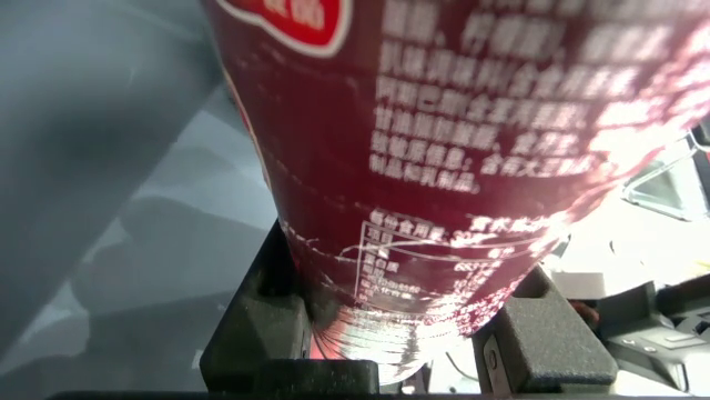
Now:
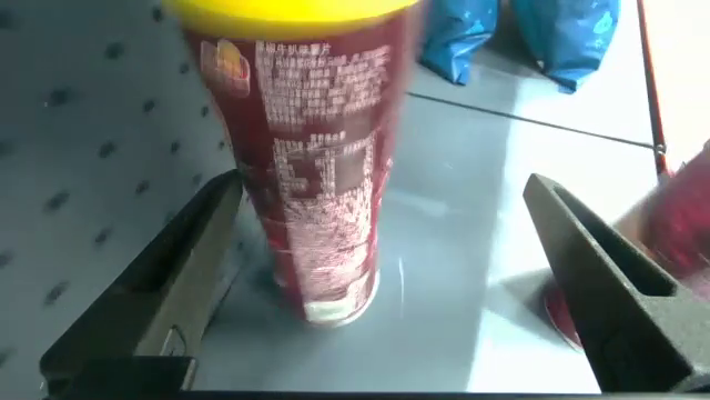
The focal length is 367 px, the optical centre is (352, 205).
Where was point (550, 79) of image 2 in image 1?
out of view
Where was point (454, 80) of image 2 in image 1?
out of view
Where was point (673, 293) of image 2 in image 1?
on the gripper
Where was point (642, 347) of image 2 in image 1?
on the gripper
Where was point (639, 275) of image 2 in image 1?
on the gripper
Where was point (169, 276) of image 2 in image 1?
on the gripper
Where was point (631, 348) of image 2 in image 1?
on the gripper
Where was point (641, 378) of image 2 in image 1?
on the gripper
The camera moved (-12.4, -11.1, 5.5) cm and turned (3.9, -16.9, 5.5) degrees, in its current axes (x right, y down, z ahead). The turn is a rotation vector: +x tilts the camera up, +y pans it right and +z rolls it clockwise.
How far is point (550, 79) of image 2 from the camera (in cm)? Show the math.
In image 1: out of view, so can't triangulate
Depth ≈ 38.3 cm
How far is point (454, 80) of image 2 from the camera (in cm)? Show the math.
In image 1: out of view, so can't triangulate
Depth ≈ 37.6 cm
